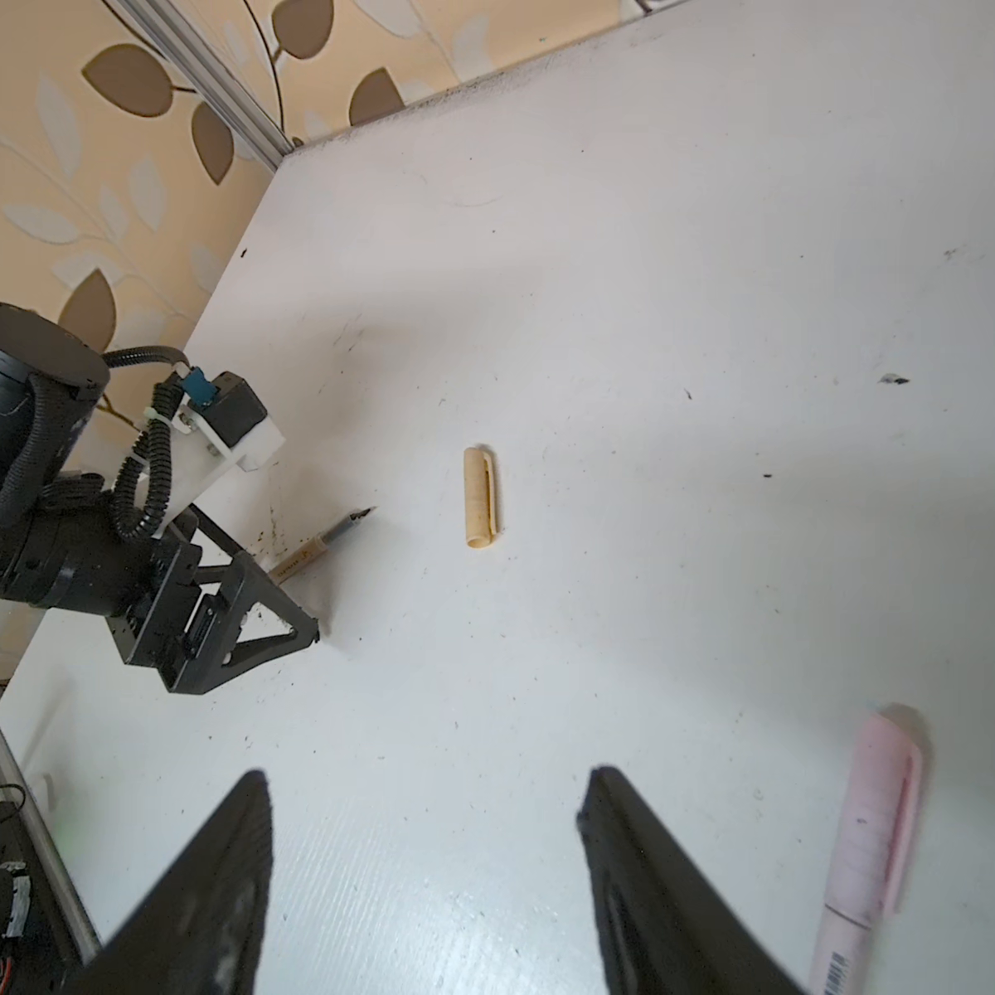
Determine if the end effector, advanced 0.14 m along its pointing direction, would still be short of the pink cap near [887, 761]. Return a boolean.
False
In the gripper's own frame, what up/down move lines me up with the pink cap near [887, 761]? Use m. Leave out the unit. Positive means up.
-0.074
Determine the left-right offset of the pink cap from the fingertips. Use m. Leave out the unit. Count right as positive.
0.154
